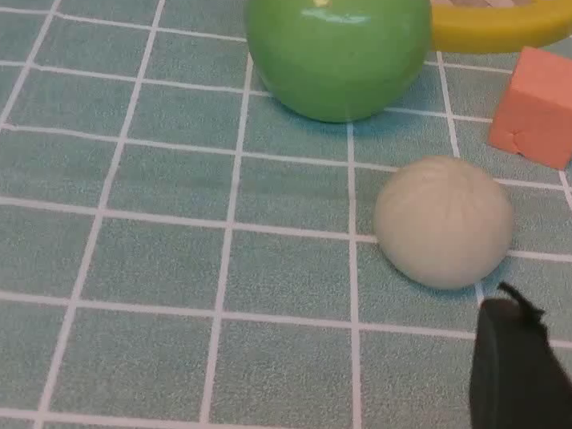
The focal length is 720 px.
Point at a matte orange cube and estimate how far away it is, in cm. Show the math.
Pixel: (547, 103)
Edges: (527, 158), (564, 58)
Size in the image = √((564 − 527)² + (158 − 58)²) = 107 px
Physical size ≈ 4.7 cm
Distance from the camera = focal length × physical size / size in the image = 720 × 4.7 / 107 = 31.6 cm
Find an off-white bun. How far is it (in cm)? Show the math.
Pixel: (444, 210)
Edges: (394, 176), (493, 269)
Size in the image = √((493 − 394)² + (269 − 176)²) = 136 px
Physical size ≈ 4.8 cm
Distance from the camera = focal length × physical size / size in the image = 720 × 4.8 / 136 = 25.4 cm
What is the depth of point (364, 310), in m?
0.26
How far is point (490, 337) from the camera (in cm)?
9.9
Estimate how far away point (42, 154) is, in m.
0.29
